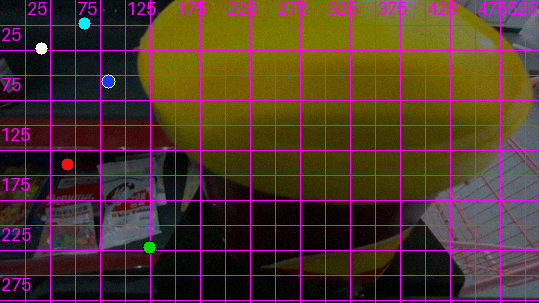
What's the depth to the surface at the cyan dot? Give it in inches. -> 20.3 inches
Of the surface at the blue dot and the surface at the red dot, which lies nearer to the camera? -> the surface at the blue dot
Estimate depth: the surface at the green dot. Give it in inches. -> 26.3 inches
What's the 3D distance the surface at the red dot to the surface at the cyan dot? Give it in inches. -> 16.8 inches
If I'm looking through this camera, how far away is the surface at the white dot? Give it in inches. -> 17.4 inches
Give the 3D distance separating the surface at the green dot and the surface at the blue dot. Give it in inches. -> 17.1 inches
